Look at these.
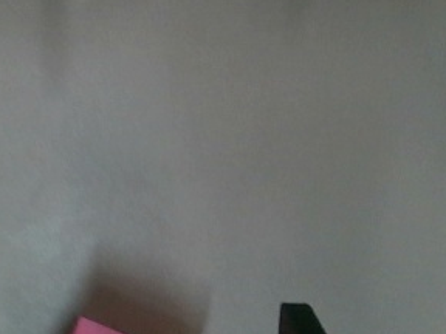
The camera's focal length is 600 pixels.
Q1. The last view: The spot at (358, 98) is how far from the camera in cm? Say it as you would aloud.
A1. twenty-six centimetres

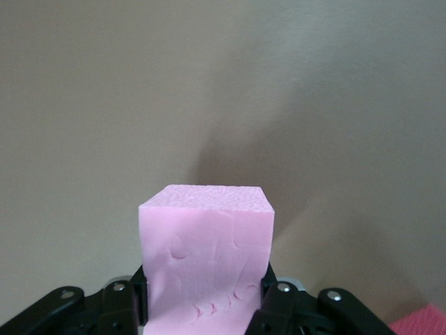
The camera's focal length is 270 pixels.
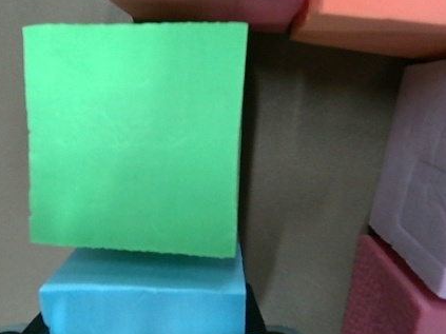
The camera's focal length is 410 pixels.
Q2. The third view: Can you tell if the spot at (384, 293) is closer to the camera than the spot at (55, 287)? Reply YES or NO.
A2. NO

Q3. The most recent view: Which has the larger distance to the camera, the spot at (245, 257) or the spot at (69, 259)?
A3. the spot at (245, 257)

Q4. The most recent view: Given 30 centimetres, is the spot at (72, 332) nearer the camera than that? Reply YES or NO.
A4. YES

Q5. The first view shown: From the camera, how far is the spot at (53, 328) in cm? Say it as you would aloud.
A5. twenty-eight centimetres

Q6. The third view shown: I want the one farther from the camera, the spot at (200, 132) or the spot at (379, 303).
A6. the spot at (379, 303)

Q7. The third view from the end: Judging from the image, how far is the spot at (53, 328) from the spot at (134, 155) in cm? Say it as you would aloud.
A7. nine centimetres

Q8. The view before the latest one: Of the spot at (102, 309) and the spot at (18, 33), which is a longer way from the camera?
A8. the spot at (18, 33)

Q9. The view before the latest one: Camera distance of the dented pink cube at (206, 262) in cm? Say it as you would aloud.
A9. twelve centimetres

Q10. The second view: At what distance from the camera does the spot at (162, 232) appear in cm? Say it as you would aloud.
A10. twelve centimetres

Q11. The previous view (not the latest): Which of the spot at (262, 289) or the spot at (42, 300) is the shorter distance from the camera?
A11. the spot at (42, 300)

